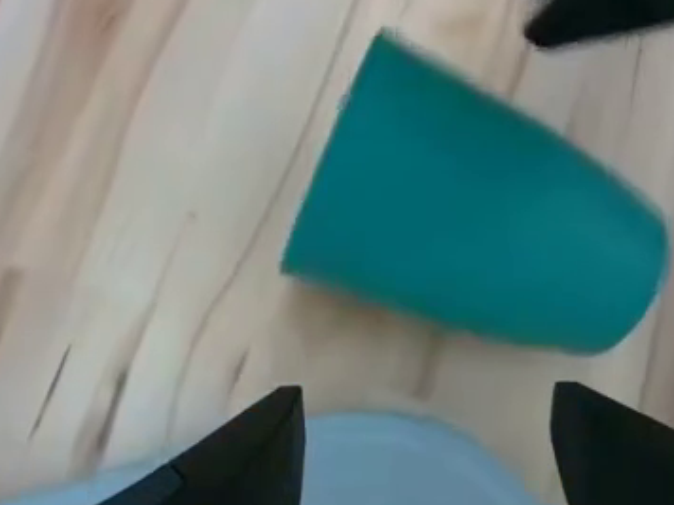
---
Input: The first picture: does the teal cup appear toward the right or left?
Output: Right.
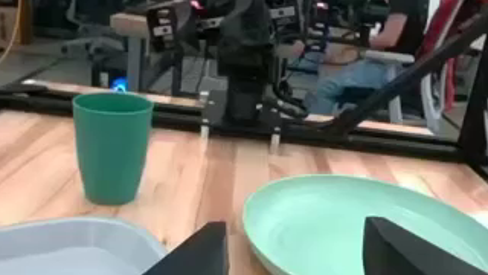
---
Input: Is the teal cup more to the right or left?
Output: Left.
